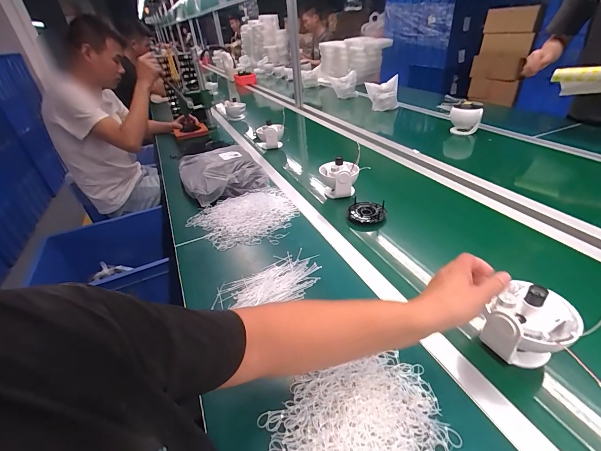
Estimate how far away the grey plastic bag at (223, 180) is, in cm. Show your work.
Edge pixels: (185, 191), (261, 166)
True size ≈ 27.9 cm
Size in the image = sqrt((261 - 185)^2 + (191 - 166)^2) = 80 px
Focal length ≈ 300 px
Depth = focal length * true size / size in the image = 300 * 27.9 / 80 = 104.6 cm
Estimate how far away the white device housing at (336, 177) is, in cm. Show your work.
Edge pixels: (338, 156), (338, 198)
True size ≈ 12.9 cm
Size in the image = 198 - 156 = 42 px
Depth = focal length * true size / size in the image = 300 * 12.9 / 42 = 92.1 cm
